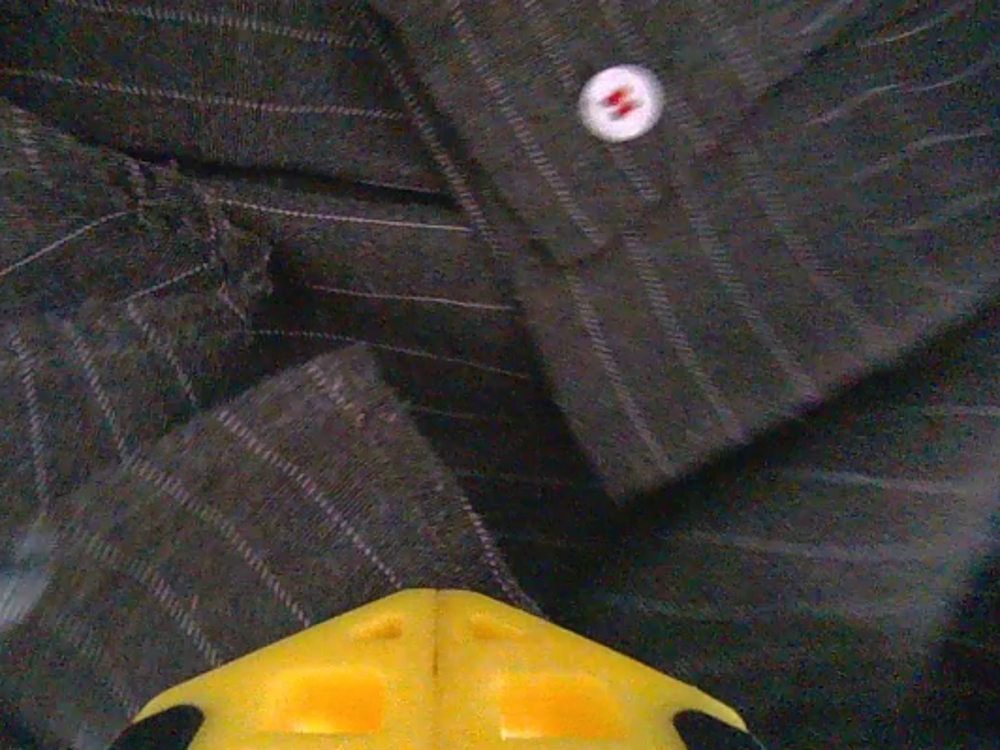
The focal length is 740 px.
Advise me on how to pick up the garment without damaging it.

Pinch a loose fold of the fabric gently and lift slowly, without pulling on the fastening or its thread.

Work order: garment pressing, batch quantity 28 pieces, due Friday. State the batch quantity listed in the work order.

The batch quantity listed is 28 pieces.

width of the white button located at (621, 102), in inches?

About 0.5 in.

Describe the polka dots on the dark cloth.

The dark cloth has thin, light pinstripes rather than polka dots.

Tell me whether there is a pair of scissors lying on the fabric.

No, there isn't.

